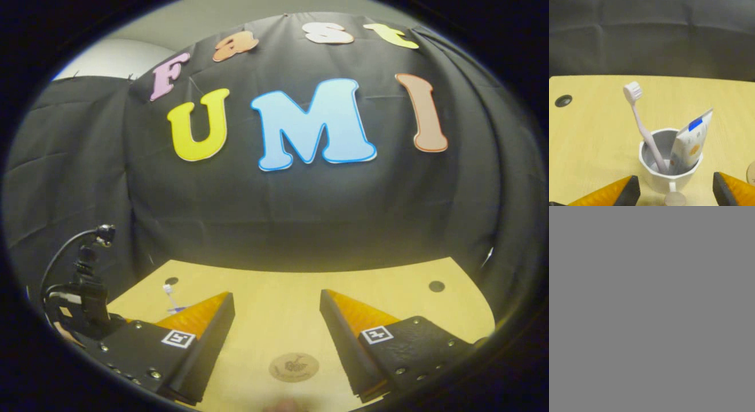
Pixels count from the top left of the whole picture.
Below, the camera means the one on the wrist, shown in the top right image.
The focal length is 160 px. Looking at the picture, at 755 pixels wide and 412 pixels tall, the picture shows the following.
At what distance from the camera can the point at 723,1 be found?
0.371 metres

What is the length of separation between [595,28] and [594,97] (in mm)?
277

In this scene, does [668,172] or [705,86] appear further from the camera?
[705,86]

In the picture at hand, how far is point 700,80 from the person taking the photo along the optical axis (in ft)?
1.746

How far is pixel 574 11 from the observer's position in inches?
16.87

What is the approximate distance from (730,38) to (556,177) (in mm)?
660

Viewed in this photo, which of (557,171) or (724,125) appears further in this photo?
(724,125)

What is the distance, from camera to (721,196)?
0.100 metres

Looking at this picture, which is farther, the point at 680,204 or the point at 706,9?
the point at 706,9

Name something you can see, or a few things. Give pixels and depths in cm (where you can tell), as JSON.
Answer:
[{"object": "pale wooden desk", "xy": [562, 155], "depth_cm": 29.1}, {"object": "white cup", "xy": [668, 168]}]

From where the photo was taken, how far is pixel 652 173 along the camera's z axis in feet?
0.574

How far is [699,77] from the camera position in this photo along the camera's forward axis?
564 mm

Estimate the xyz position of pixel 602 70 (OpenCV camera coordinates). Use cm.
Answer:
(-19.3, -14.1, 58.2)

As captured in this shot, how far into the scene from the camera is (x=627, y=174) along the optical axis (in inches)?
10.38

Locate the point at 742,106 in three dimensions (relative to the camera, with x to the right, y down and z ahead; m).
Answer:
(0.265, 0.010, 0.415)

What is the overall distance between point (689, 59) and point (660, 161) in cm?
43.3

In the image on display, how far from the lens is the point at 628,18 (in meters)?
0.448

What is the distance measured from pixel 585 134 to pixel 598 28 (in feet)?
1.298
